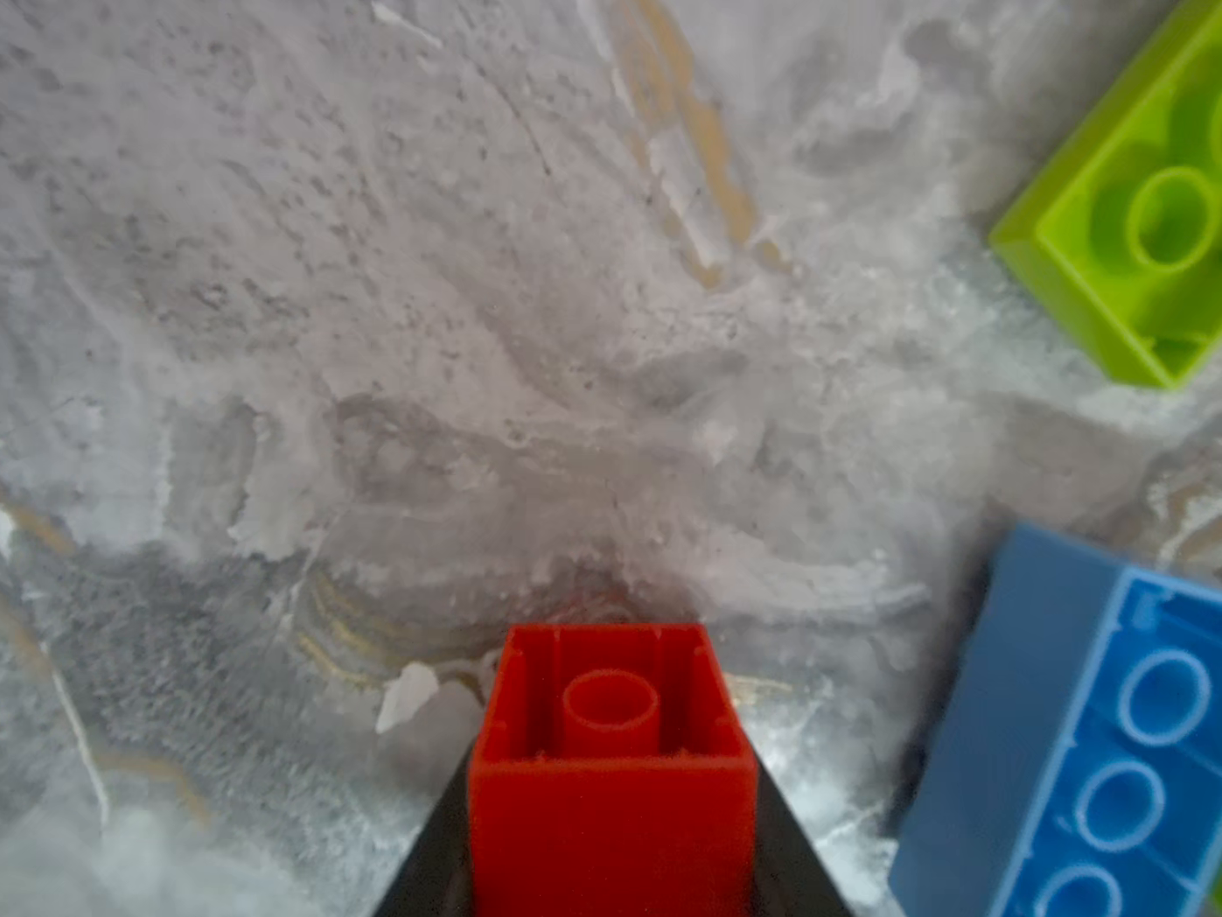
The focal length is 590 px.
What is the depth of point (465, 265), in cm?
8.5
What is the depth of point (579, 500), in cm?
9.2
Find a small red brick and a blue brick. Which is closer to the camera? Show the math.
Small red brick: at (608, 785), depth ≈ 6.5 cm
Blue brick: at (1102, 750), depth ≈ 8.6 cm
Comparison: 6.5 < 8.6
Closer to the camera: small red brick
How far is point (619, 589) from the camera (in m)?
0.095
